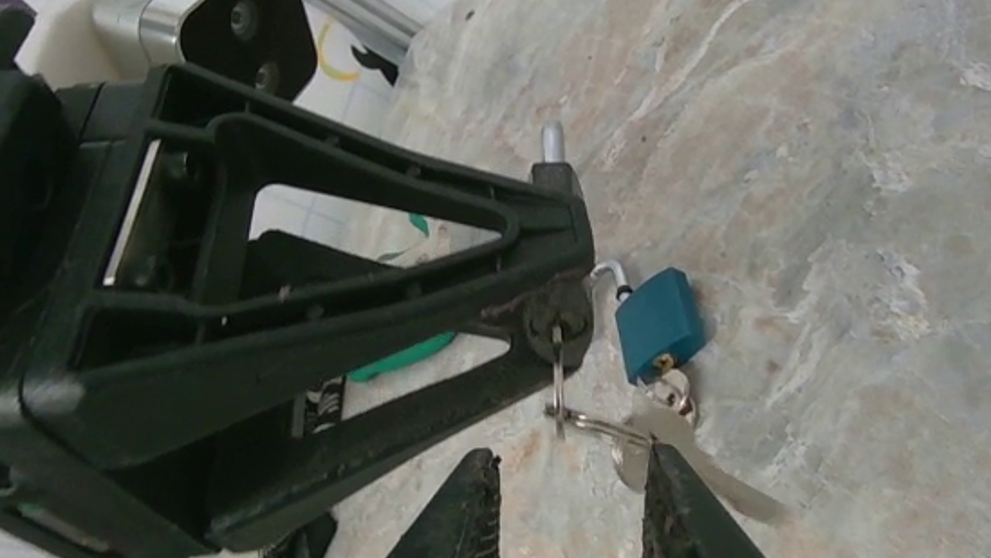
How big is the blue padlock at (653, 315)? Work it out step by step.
Physical size ≈ 3.7 cm
Edges: (642, 283), (671, 367)
Size in pixels = √((671 − 642)² + (367 − 283)²) = 89 px
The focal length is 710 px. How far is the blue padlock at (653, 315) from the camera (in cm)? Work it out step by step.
Depth = focal length × physical size ÷ size in pixels = 710 × 3.7 ÷ 89 = 29.5 cm
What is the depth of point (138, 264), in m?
0.099
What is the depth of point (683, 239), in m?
0.308
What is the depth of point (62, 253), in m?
0.095
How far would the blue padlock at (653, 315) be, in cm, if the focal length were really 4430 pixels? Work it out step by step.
Depth = focal length × physical size ÷ size in pixels = 4430 × 3.7 ÷ 89 = 184.2 cm
